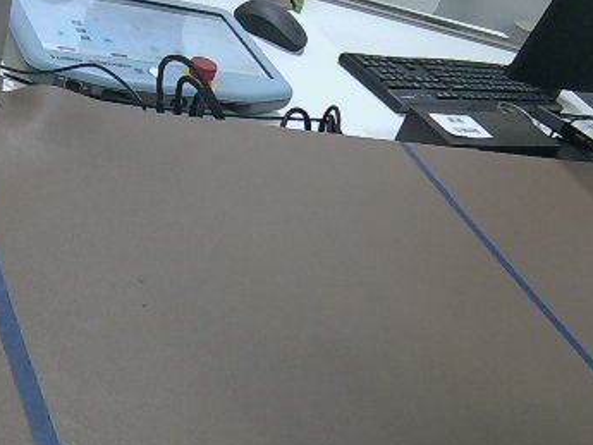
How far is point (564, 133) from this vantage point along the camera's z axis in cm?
116.3

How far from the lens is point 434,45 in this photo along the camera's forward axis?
145.0cm

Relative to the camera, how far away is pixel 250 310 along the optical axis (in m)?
0.482

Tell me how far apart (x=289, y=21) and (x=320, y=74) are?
103 mm

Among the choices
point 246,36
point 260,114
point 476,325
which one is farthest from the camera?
point 246,36

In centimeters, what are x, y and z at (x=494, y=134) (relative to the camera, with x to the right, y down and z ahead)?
(24.5, -10.9, 98.7)

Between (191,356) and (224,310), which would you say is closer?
(191,356)

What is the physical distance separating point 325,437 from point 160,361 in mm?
96

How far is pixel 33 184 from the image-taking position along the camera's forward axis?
50.5 centimetres

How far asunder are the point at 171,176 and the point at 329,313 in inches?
6.04

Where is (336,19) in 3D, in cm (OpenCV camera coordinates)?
(6.6, -33.1, 134.2)

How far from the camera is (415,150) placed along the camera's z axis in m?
0.769

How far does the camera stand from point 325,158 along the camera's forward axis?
2.237 ft

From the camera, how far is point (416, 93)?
1.151m

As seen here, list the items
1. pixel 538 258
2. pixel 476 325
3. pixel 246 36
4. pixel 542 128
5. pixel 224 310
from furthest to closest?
pixel 542 128, pixel 246 36, pixel 538 258, pixel 476 325, pixel 224 310

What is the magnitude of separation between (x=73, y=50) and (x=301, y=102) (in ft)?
0.958

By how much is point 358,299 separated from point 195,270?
0.113 meters

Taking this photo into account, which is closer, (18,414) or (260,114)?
(18,414)

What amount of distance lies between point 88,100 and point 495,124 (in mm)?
586

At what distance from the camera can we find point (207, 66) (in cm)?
87.1

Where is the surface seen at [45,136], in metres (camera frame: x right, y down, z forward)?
(-0.166, -0.056, 0.553)

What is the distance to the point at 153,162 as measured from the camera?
0.576 meters

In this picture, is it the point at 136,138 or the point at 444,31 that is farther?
the point at 444,31
